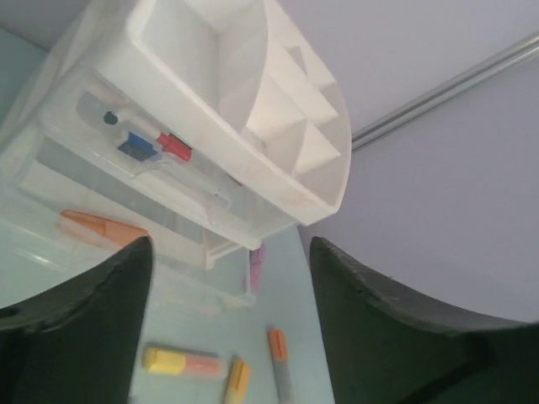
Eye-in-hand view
**To stack the orange highlighter at column 277, row 341 on top of the orange marker at column 111, row 229, which way across the picture must the orange highlighter at column 277, row 341 be moved, right or left?
[A] left
[B] right**
A

**Which direction, left or right in the image, do you nudge the orange highlighter at column 277, row 341 to move it farther from the orange marker at column 111, row 229?
[A] left
[B] right**
B

**Rotate this image 180 degrees: would the orange marker at column 111, row 229 then appear higher than the orange highlighter at column 277, row 341?
[A] no
[B] yes**
A

**Which fits the blank to make this false, closer to or farther from: 'the orange marker at column 111, row 229 is ___ the camera than the orange highlighter at column 277, row 341'?
[A] closer to
[B] farther from**
B

**Suppose a person claims the orange highlighter at column 277, row 341 is farther from the lens than the orange marker at column 111, row 229. Is that person right or wrong?
[A] right
[B] wrong**
A

**Reading the picture as a north-up map, is the orange highlighter at column 277, row 341 further north than the orange marker at column 111, row 229?
[A] yes
[B] no**
B

